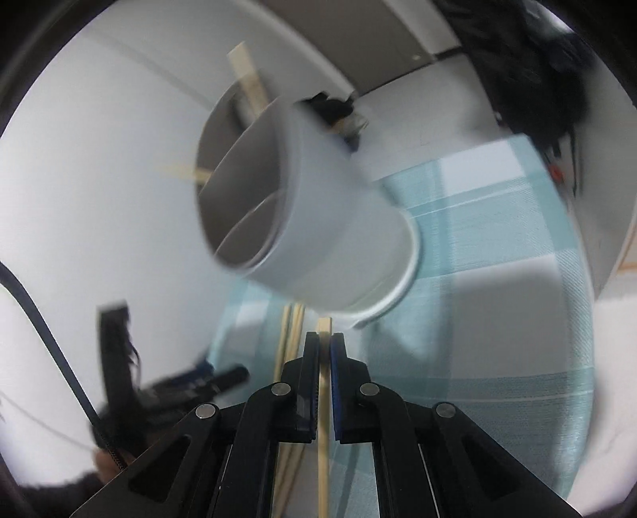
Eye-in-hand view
depth reading for the utensil holder at (319, 223) - 128 millimeters.
camera range to the surface at (149, 341) - 786 millimeters.
Distance (the surface at (270, 313), the utensil holder at (319, 223)) - 165 millimeters.
the surface at (454, 165)/the surface at (270, 313) closer to camera - The surface at (454, 165).
